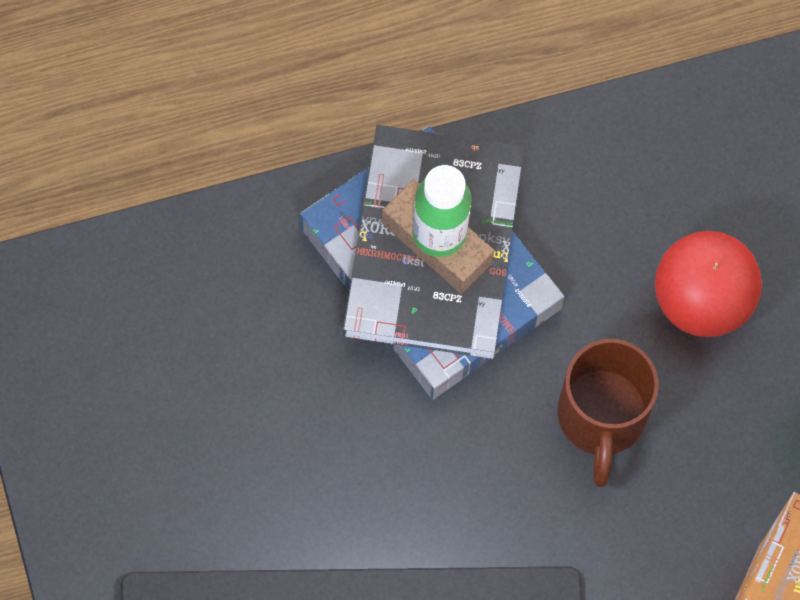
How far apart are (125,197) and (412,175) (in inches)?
41.58

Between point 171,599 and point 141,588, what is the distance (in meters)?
0.03

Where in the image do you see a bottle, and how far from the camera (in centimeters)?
(441, 212), 212.7 centimeters

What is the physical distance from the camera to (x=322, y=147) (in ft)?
10.80

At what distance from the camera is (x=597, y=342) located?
7.194 feet

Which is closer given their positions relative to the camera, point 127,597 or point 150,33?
point 127,597

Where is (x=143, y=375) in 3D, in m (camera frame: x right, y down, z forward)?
(-0.205, 0.060, 2.259)

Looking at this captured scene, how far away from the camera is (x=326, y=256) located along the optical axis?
7.476 feet

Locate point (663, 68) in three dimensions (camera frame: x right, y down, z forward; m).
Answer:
(0.219, -0.192, 2.354)

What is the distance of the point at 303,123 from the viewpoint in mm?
3300

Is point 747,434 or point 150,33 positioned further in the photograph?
point 150,33

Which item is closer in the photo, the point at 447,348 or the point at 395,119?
the point at 447,348

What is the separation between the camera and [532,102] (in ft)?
7.68

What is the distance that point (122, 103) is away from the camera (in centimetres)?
330.2

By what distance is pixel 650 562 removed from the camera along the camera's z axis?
2.22m

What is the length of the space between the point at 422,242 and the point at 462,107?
1138mm

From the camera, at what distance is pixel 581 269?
7.535ft

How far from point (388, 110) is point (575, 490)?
114.3 centimetres
